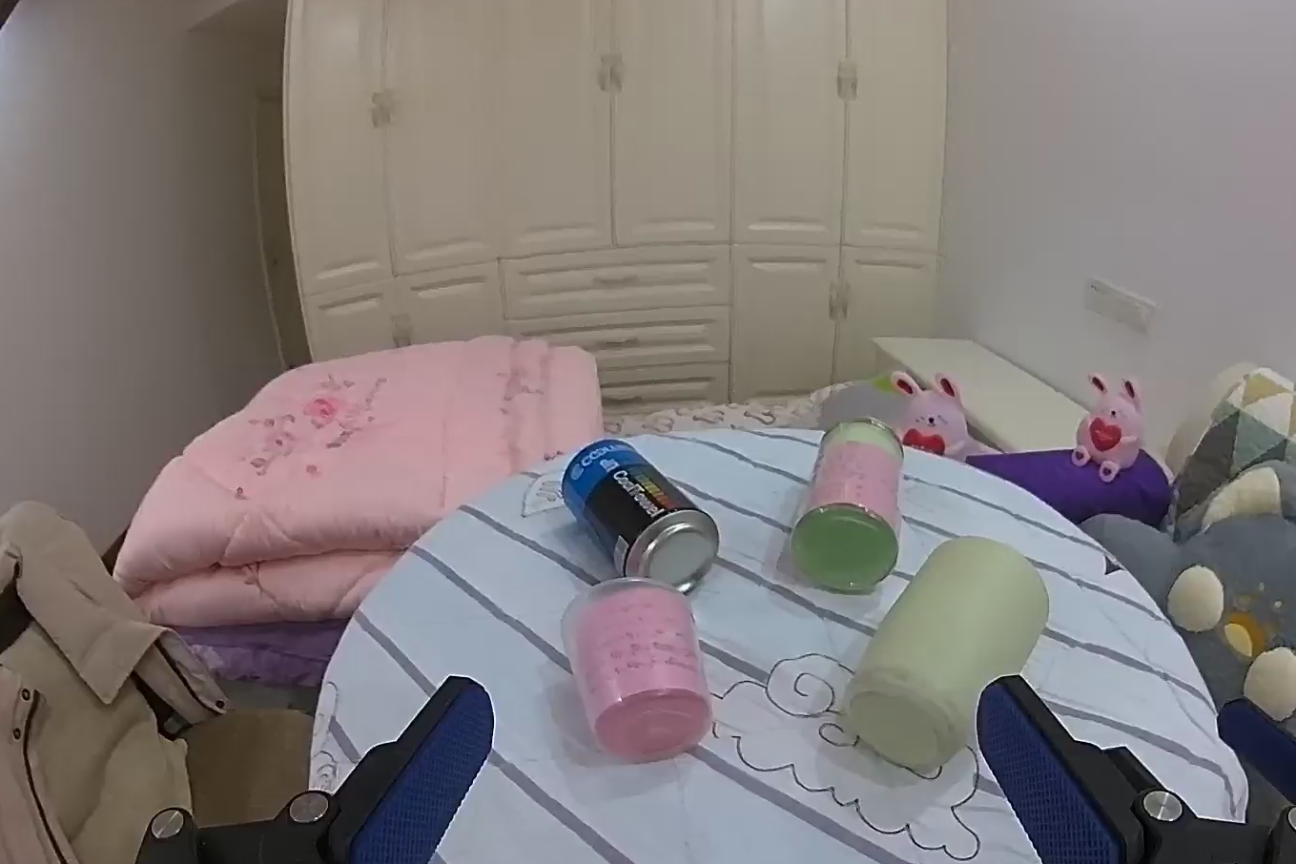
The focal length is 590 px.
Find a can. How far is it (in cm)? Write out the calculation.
Pixel: (640, 519)
Opposite edges: (605, 552), (669, 482)
Size in pixels = √((669 - 605)² + (552 - 482)²) = 95 px
Physical size ≈ 5.6 cm
Depth = focal length · physical size / size in pixels = 590 · 5.6 / 95 = 34.8 cm
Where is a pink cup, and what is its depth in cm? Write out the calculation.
Pixel: (629, 635)
Opposite edges: (576, 683), (700, 656)
Size in pixels = √((700 - 576)² + (683 - 656)²) = 127 px
Physical size ≈ 5.6 cm
Depth = focal length · physical size / size in pixels = 590 · 5.6 / 127 = 26.0 cm
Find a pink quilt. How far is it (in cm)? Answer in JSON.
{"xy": [291, 506], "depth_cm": 70.6}
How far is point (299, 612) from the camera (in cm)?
74.1
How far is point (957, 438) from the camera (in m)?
0.73
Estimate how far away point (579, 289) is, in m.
1.83
